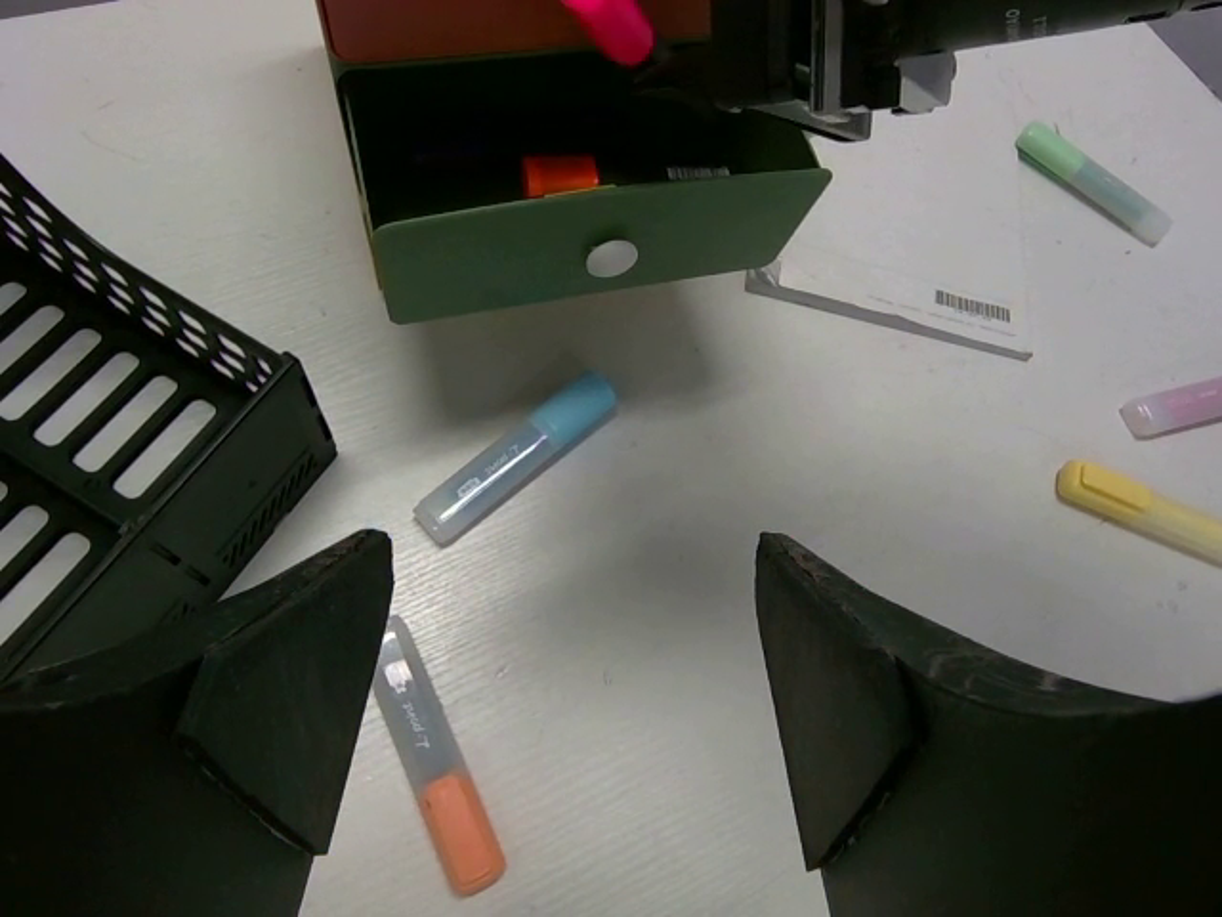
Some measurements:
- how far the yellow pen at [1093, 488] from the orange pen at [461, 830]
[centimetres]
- 37.4 cm
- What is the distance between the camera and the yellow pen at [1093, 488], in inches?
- 16.2 in
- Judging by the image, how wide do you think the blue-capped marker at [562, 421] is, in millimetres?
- 24 mm
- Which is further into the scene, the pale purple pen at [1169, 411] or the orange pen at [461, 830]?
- the pale purple pen
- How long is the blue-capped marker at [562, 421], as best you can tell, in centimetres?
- 11.8 cm
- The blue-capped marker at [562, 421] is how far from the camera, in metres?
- 0.378 m
